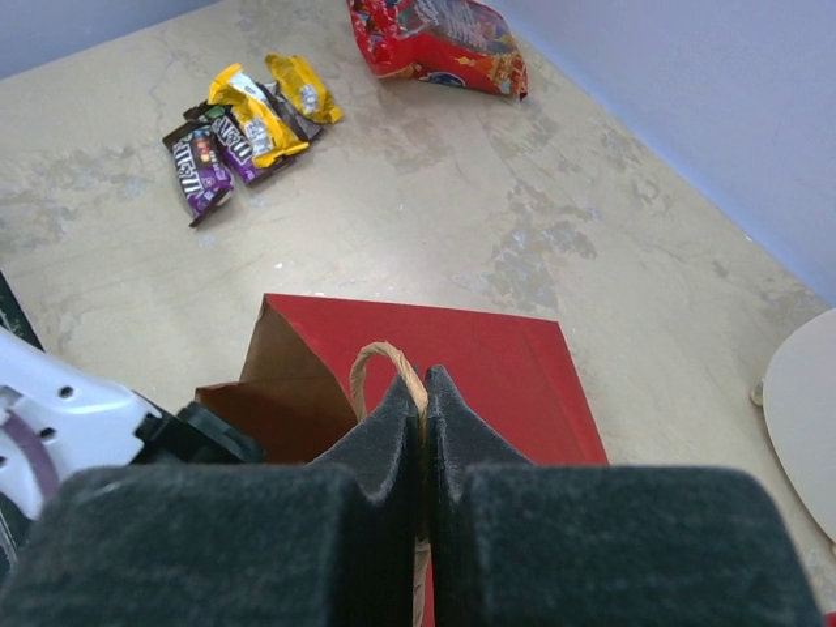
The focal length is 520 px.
Question: Estimate depth: the red cartoon-printed bag.
Answer: 589 mm

Question: how wide the yellow wrapper near x=301, y=84 is?
Answer: 42 mm

Question: Please report the distance between the lens and the yellow wrapper near x=301, y=84.
Answer: 603 mm

